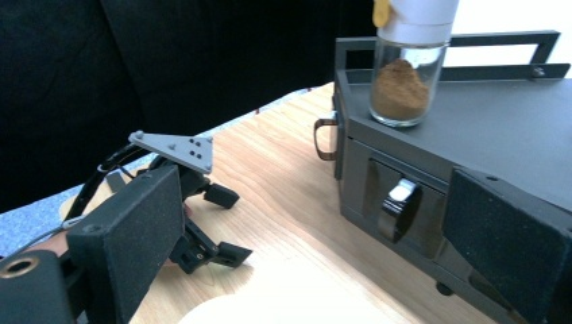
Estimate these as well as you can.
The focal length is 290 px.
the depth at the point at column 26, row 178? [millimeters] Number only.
851
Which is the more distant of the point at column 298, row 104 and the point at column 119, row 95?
point at column 119, row 95
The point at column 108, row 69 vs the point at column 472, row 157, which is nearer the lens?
point at column 472, row 157
